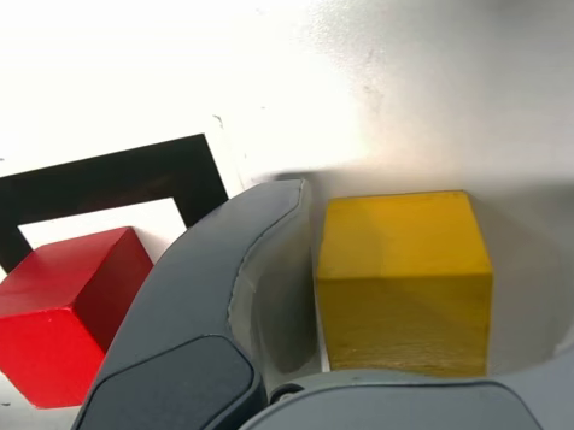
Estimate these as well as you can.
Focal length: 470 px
depth to the red cube at pixel (x=57, y=313) - 128 mm
depth to the yellow cube at pixel (x=405, y=281) - 104 mm
depth to the surface at (x=498, y=56) - 115 mm
depth to the surface at (x=29, y=366) - 142 mm
depth to the surface at (x=297, y=6) - 117 mm
